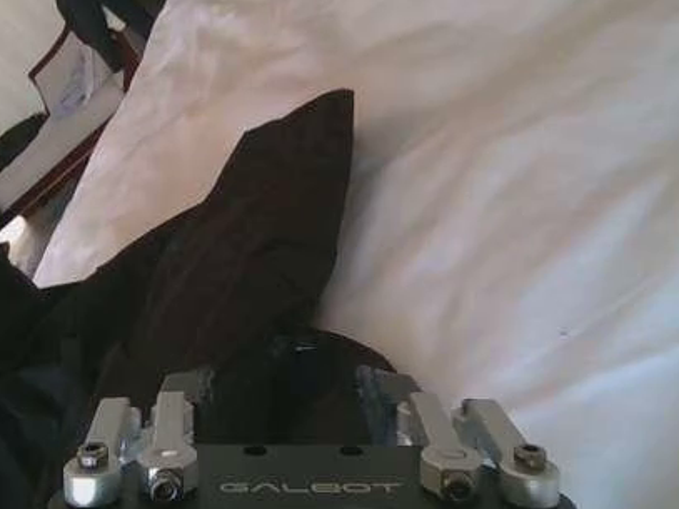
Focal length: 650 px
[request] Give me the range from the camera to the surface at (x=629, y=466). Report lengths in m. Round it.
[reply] I'd estimate 0.21 m.
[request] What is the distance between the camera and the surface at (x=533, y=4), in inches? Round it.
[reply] Roughly 16 in from the viewpoint.
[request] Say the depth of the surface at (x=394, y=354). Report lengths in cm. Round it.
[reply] Depth: 31 cm.
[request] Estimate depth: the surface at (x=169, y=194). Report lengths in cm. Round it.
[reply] It's about 59 cm away.
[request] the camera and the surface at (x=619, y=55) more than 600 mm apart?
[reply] No.
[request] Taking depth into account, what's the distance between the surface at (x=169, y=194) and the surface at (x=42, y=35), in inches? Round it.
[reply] Around 140 in.
